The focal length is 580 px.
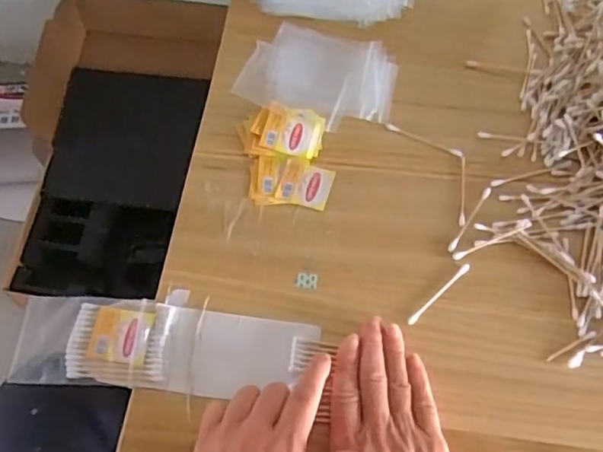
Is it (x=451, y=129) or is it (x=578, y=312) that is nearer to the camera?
(x=578, y=312)

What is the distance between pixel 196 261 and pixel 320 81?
211 mm

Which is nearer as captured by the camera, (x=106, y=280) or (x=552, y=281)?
(x=552, y=281)

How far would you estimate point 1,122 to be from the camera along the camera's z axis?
1.349 metres

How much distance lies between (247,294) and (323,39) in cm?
26.9

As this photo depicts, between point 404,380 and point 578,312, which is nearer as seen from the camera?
point 404,380

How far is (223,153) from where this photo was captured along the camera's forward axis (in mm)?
536

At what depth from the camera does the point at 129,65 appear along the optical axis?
1284 millimetres

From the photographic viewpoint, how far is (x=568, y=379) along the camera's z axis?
0.453 metres

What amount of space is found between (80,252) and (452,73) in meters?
0.788

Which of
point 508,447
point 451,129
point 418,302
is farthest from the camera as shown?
point 451,129

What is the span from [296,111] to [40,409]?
1.126 feet

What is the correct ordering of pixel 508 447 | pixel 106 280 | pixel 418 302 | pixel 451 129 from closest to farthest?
pixel 508 447
pixel 418 302
pixel 451 129
pixel 106 280

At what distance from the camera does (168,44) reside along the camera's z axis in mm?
1287

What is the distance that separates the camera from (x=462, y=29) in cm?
62.4

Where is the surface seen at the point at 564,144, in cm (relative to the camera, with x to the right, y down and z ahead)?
(23.8, -7.4, 52.8)

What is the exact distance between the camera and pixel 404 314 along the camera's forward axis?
0.467 m

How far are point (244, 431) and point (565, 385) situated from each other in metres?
0.252

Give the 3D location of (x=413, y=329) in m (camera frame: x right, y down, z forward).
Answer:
(0.089, 0.082, 0.463)

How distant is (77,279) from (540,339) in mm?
873

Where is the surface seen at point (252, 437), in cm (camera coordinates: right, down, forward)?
(-3.2, 13.6, 37.5)

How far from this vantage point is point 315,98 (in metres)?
0.553

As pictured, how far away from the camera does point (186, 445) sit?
41.8 cm
